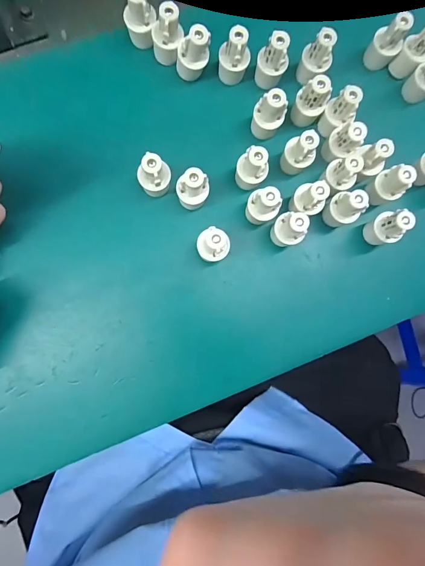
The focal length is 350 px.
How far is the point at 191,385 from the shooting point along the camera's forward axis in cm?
27.1

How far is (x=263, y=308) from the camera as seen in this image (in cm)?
28.0

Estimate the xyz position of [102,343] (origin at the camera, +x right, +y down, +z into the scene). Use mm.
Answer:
(-84, 46, 267)

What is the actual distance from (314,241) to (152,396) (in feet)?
0.58

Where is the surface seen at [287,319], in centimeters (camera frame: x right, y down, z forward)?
(6.0, 2.9, 28.0)

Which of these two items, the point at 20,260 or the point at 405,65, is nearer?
the point at 20,260

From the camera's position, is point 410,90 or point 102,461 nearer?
point 410,90

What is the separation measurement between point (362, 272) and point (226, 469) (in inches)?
7.92

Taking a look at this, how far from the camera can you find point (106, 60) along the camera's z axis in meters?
0.28

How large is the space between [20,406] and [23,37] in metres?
0.28

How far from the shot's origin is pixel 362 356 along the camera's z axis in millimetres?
457

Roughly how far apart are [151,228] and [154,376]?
11.5cm

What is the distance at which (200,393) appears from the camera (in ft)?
0.89

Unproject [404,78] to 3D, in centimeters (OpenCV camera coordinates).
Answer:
(16.3, -17.4, 29.8)

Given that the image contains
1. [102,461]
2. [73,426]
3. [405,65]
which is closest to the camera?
[73,426]

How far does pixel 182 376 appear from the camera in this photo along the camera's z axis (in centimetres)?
27.2

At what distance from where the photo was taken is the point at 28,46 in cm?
27.5

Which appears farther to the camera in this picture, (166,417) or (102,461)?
(102,461)

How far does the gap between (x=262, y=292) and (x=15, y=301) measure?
18.9 centimetres

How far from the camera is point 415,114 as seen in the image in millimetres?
309

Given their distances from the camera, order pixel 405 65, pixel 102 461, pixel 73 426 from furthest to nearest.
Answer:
pixel 102 461, pixel 405 65, pixel 73 426

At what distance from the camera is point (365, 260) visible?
293 mm

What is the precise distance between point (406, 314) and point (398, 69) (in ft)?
0.68
